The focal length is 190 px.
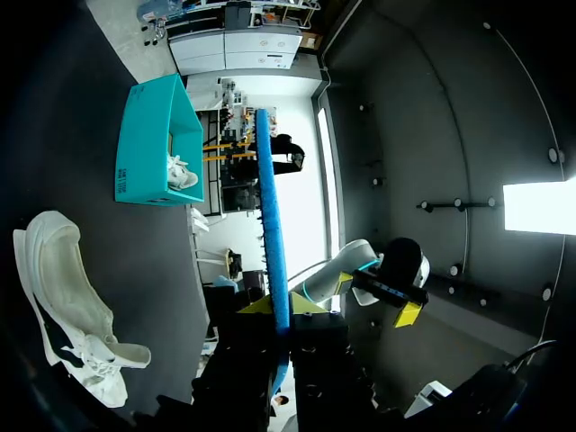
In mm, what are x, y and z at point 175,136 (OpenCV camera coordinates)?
(-444, -337, 614)

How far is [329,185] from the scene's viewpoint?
3.136 metres

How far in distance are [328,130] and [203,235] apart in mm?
2738

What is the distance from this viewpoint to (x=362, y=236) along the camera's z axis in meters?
3.205

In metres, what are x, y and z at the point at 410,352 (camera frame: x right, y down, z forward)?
(2.068, 2.183, 2.057)

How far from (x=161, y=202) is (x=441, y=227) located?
263.5 cm

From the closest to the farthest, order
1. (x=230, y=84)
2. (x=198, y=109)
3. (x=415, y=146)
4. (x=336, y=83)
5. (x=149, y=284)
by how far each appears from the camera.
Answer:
(x=149, y=284)
(x=415, y=146)
(x=198, y=109)
(x=230, y=84)
(x=336, y=83)

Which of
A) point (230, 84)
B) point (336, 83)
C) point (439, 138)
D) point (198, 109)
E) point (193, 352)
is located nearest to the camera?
point (193, 352)

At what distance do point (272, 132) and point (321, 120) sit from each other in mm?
928

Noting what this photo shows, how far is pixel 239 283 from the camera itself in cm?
298.7

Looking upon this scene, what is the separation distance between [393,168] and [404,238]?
2.896 metres

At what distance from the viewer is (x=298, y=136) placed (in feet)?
10.948

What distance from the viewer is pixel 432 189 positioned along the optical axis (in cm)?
187.4

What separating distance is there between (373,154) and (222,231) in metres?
2.935

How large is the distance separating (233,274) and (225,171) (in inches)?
59.06

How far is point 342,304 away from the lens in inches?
125.94

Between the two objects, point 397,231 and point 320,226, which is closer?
point 397,231

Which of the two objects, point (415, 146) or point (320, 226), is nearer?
point (415, 146)

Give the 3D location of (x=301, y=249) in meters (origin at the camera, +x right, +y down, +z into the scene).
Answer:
(0.289, 0.529, 3.408)

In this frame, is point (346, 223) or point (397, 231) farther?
point (346, 223)

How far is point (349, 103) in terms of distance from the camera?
304.5 cm

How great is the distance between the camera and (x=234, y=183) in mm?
2681

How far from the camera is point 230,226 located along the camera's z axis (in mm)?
3053
